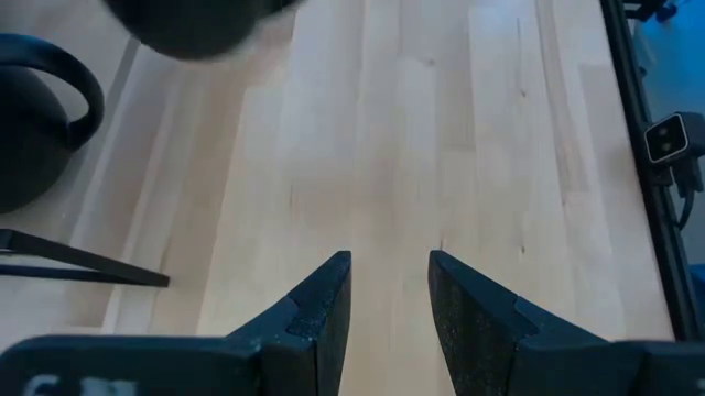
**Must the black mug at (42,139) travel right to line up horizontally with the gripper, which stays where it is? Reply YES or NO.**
YES

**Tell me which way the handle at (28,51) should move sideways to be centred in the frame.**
right

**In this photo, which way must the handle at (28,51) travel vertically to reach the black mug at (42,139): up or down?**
down

